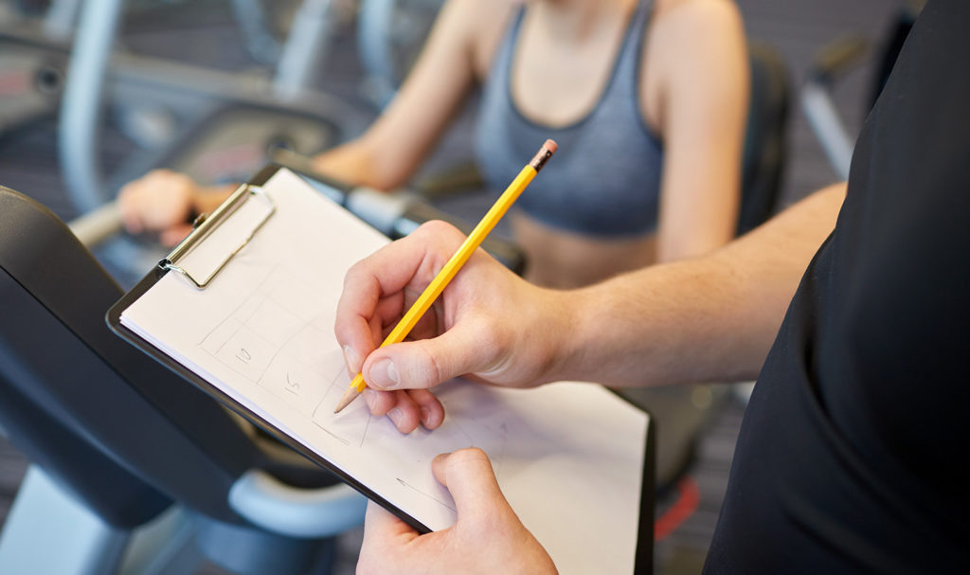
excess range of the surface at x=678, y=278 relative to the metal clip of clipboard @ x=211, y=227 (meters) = 0.09
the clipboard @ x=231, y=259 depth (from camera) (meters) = 0.50
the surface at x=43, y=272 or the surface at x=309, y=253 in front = surface at x=43, y=272
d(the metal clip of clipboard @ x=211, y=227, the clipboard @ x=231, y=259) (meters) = 0.02
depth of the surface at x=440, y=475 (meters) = 0.47
